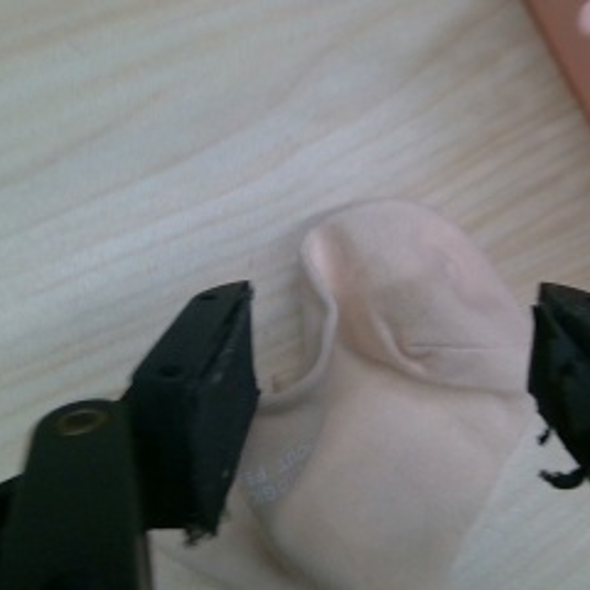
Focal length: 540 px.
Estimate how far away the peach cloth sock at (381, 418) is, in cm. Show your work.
Actual size ≈ 6.3 cm
Endpoints: (295, 384), (500, 466)
Size in the image = √((500 − 295)² + (466 − 384)²) = 221 px
Depth = focal length × actual size ÷ size in the image = 540 × 6.3 ÷ 221 = 15.4 cm
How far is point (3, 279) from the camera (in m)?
0.142
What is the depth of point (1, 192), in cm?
14.5
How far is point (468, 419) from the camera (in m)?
0.153
